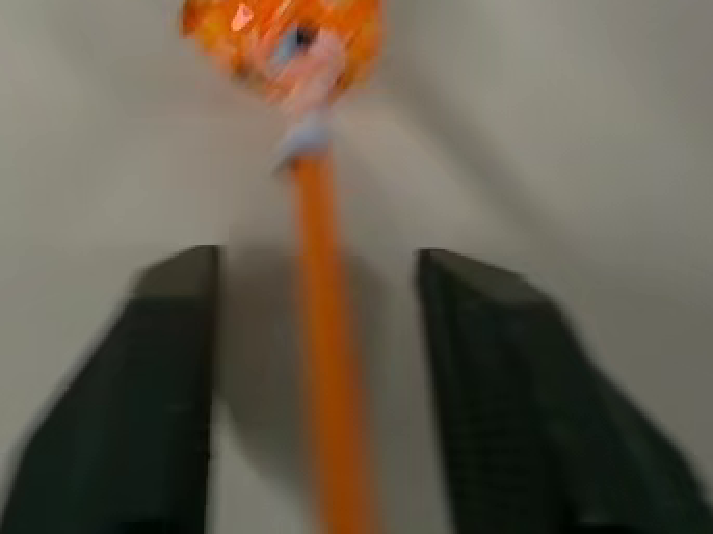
### Where in the image can you see the orange lollipop? Don't guess: give "absent" if it isn't shown.
(x=283, y=5)

### Which would the camera see as farther away: pixel (x=499, y=343) or pixel (x=198, y=36)? Answer in a sentence.
Between pixel (x=198, y=36) and pixel (x=499, y=343), the one that lies farther from the camera is pixel (x=198, y=36).

